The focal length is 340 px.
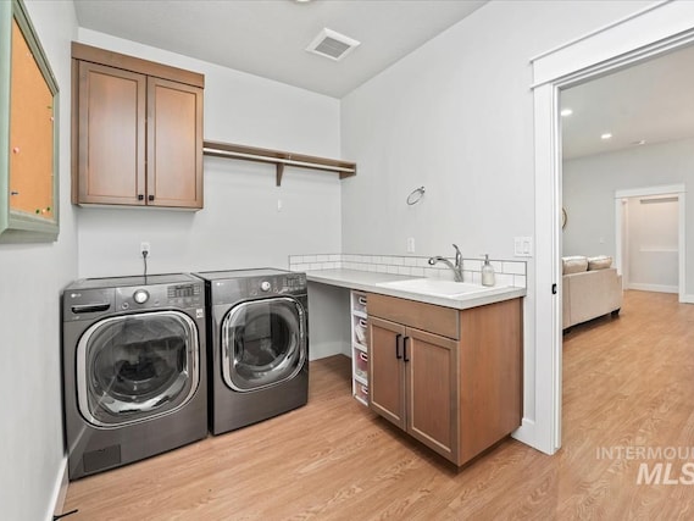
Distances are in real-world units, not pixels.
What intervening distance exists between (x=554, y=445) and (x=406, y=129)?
2440 mm

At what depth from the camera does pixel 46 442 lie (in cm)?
145

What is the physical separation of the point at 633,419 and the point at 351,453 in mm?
1904

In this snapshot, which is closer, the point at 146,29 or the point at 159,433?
the point at 159,433

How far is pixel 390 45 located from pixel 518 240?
1824 millimetres

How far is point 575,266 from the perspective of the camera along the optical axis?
4236 millimetres

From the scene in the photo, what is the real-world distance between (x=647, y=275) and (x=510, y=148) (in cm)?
815

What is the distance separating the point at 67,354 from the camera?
179cm

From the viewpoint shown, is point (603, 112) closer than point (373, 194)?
No

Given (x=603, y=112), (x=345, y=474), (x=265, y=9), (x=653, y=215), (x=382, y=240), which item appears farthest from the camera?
(x=653, y=215)

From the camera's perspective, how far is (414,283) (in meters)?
2.38

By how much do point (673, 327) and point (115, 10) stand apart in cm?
660

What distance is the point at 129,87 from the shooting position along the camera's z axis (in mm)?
2273

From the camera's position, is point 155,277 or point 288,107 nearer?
point 155,277

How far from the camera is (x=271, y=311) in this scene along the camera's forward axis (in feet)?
7.88

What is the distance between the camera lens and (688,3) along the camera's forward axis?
1.41 metres

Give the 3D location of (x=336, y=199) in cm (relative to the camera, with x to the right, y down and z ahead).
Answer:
(-11, -66, 369)

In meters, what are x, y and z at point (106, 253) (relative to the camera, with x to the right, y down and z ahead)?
(-1.74, -0.05, 2.53)

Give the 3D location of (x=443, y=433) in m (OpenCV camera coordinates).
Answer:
(0.51, 0.91, 1.78)

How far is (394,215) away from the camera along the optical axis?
9.95 feet

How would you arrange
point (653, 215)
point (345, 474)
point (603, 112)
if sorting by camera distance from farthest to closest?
point (653, 215) > point (603, 112) > point (345, 474)

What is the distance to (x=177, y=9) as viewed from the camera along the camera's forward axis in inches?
89.0

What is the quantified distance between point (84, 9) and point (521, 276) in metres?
3.26
